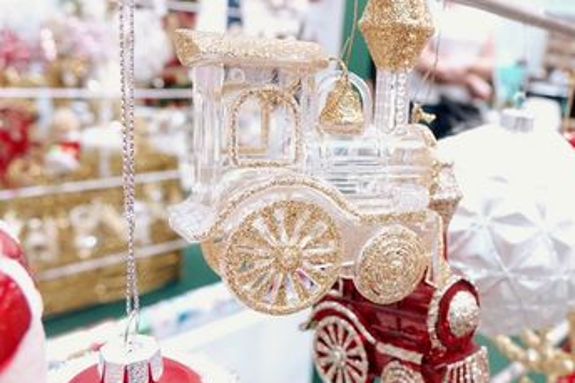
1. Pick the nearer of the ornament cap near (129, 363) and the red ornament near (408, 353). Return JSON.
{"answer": "ornament cap"}
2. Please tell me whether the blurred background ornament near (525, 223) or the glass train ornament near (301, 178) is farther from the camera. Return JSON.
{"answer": "blurred background ornament"}
